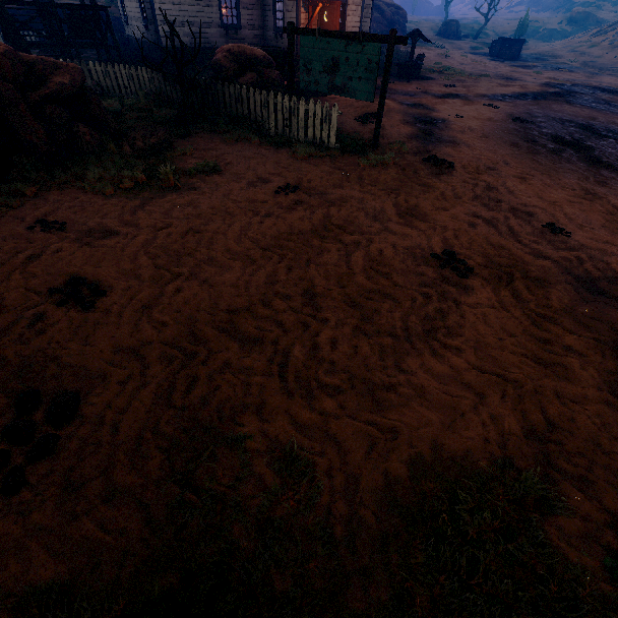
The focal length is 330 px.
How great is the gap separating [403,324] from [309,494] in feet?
6.64

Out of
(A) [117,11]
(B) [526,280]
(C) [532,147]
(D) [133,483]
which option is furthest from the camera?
(A) [117,11]

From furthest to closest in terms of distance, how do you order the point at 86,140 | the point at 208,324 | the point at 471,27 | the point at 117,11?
the point at 471,27, the point at 117,11, the point at 86,140, the point at 208,324

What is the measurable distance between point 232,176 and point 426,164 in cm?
459

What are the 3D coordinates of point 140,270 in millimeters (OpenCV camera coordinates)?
(-2132, -483, 4171)

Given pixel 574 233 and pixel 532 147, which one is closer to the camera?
pixel 574 233

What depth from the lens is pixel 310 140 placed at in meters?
8.43

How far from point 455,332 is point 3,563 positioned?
3981 mm

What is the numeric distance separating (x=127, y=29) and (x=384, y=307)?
1173 inches

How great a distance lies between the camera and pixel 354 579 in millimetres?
1954

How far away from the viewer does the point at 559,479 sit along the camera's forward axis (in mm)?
2413

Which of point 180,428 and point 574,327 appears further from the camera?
point 574,327

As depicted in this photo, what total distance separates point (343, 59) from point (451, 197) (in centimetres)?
471

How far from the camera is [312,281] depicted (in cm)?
416

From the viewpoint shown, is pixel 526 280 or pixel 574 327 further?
pixel 526 280

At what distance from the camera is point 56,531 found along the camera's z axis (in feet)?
6.92

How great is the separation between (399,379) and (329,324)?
94 cm

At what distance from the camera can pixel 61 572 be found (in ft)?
6.43

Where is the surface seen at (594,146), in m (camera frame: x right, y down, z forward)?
(8.60, -4.89, 9.64)

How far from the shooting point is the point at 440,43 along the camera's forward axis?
43.5m

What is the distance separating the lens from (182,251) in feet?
15.0

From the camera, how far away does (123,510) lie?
2.21 meters

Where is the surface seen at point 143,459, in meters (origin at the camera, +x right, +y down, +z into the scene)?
(-1.23, 1.12, 2.45)
